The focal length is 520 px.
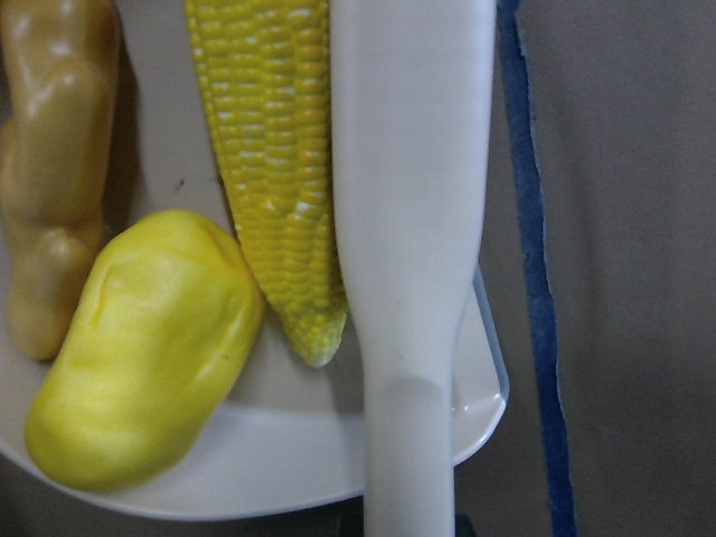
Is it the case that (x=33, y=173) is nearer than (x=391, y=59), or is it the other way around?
(x=391, y=59)

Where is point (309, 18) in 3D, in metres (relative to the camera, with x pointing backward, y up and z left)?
(-0.126, 0.061, 0.012)

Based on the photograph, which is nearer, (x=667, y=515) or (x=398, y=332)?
(x=398, y=332)

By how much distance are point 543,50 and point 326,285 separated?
4.38 inches

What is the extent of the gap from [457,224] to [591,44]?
10.6cm

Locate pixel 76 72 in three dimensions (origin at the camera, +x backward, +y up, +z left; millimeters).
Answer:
(-154, 58, 85)

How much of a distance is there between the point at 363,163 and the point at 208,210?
10.4 cm

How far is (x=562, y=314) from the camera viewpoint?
0.200 meters

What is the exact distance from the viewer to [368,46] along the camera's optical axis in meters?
0.109

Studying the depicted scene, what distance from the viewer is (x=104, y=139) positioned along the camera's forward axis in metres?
0.167

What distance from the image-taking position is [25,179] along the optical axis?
6.36 inches

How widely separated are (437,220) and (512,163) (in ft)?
0.285

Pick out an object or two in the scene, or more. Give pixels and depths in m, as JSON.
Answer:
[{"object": "corn", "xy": [274, 168], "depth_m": 0.142}]

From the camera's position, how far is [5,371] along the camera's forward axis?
0.589ft

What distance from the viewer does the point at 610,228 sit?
190 mm

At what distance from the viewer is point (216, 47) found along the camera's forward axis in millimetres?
133

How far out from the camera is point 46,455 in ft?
0.490

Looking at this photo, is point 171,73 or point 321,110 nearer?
point 321,110
